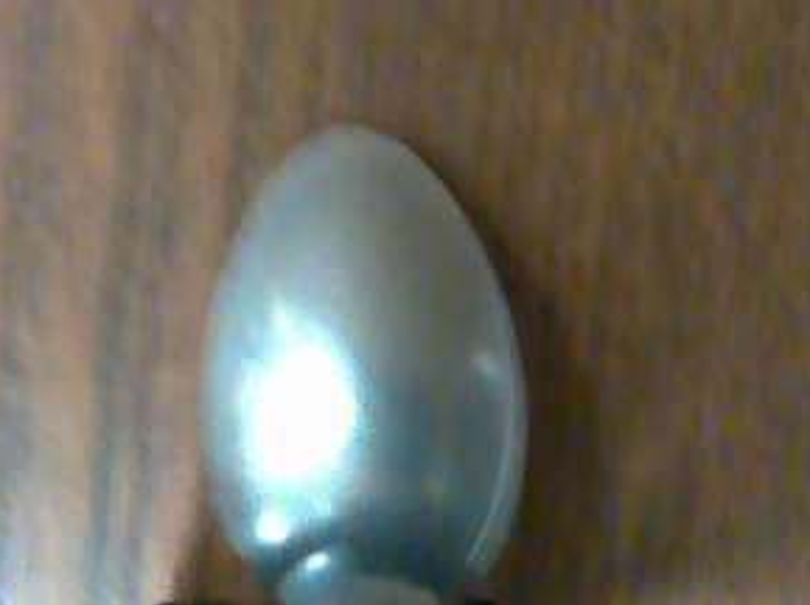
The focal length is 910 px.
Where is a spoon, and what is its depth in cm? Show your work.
Pixel: (365, 371)
Edge pixels: (208, 477), (519, 477)
Apparent size = 519 - 208 = 311 px
Real size: about 3.0 cm
Distance = focal length * real size / apparent size = 910 * 3.0 / 311 = 8.8 cm
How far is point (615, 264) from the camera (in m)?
0.09
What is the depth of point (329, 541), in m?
0.08
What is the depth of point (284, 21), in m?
0.08
